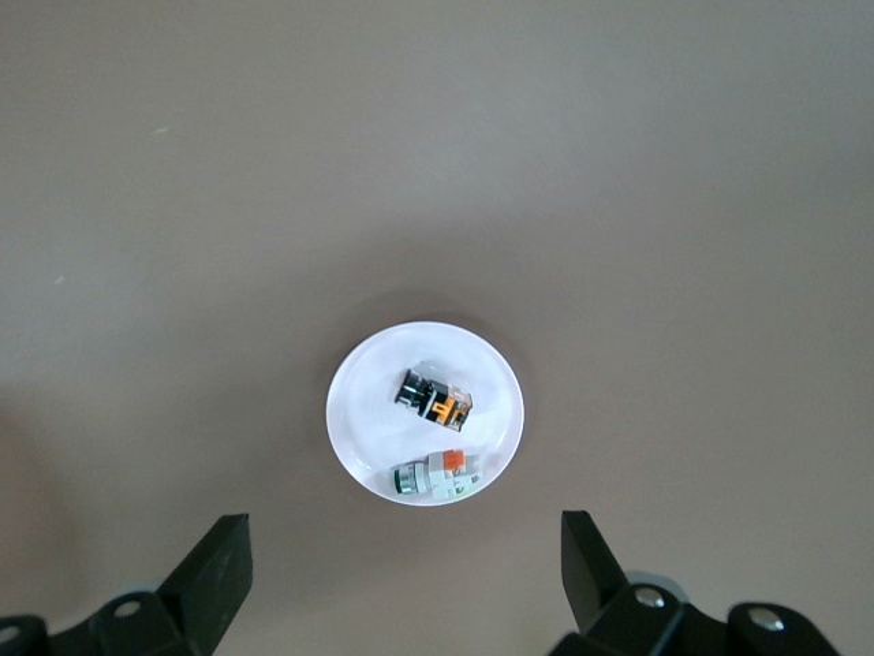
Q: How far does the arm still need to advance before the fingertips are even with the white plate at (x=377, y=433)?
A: about 34.8 cm
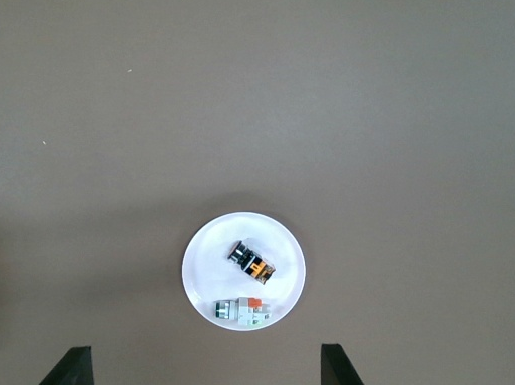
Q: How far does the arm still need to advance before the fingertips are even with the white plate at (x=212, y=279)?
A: about 43.3 cm
